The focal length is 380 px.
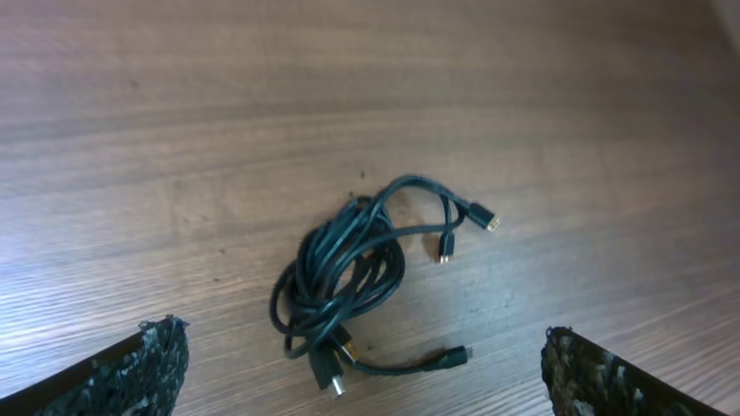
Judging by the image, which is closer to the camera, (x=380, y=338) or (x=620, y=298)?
(x=380, y=338)

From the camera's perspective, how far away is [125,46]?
0.302 metres

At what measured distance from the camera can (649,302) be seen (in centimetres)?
42.4

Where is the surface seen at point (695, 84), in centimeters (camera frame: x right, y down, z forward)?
(52.7, -20.1, 60.1)

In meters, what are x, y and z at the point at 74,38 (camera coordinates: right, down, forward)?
(-0.231, -0.133, 0.290)

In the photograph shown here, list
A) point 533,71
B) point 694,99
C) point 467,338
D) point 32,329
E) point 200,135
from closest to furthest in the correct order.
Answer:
point 32,329
point 200,135
point 467,338
point 533,71
point 694,99

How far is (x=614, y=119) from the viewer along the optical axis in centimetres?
50.0

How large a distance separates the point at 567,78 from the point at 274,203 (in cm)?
41.8

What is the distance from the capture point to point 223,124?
31.2 cm

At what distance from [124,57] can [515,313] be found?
40.8 centimetres

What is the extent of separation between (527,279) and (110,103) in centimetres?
39.8

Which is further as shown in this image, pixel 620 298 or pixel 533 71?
pixel 533 71

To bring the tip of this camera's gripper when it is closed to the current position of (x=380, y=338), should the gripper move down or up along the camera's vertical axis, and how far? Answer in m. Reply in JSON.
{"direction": "down", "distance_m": 0.071}

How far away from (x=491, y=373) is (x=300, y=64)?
33.4 cm

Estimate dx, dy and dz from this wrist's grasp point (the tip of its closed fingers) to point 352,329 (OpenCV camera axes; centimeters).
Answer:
(-1.4, 6.3, 20.4)

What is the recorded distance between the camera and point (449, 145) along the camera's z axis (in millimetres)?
388

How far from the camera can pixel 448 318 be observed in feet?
1.087

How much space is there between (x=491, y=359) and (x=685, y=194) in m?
0.395

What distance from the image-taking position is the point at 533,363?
0.348 m

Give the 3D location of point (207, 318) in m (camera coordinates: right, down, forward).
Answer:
(-0.116, 0.078, 0.266)

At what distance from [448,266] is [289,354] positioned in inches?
6.24

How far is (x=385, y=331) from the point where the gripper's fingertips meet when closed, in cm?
22.4

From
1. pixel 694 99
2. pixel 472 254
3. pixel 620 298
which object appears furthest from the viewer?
pixel 694 99

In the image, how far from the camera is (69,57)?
285mm

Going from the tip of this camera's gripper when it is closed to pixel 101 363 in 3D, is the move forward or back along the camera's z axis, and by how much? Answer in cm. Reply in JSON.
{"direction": "back", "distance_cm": 2.8}

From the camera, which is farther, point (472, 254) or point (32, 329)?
point (472, 254)

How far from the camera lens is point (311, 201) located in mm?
319
